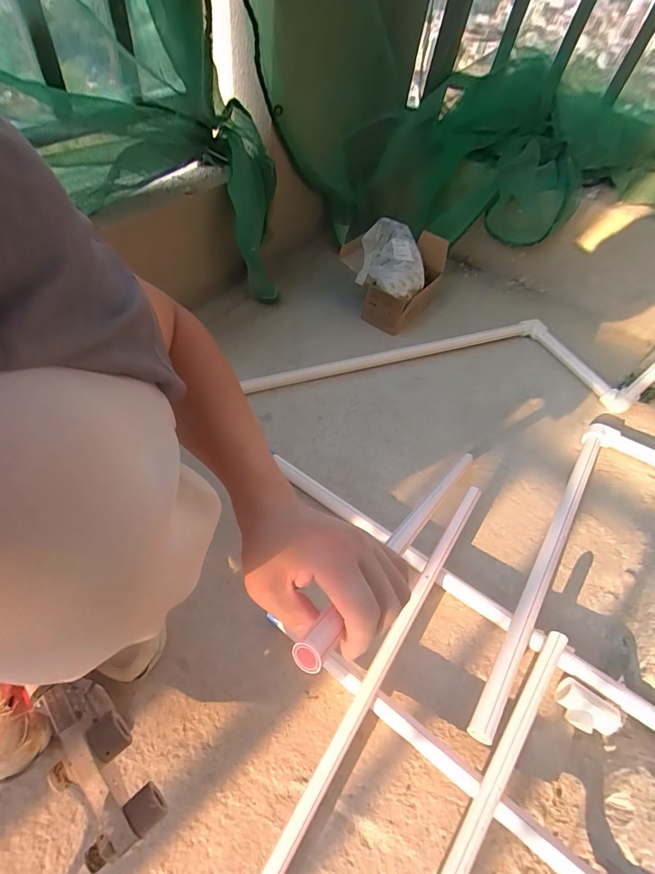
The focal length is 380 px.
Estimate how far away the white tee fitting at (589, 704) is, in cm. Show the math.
Opposite edges: (556, 687), (621, 728)
Real size: about 9.8 cm
Size in the image = sqrt((621 - 556)^2 + (728 - 687)^2) = 77 px
Distance = focal length * real size / size in the image = 380 * 9.8 / 77 = 48.4 cm
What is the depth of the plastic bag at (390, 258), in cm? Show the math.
Opposite edges: (390, 218), (390, 296)
Real size: about 17.0 cm
Size in the image = 296 - 218 = 78 px
Distance = focal length * real size / size in the image = 380 * 17.0 / 78 = 82.8 cm
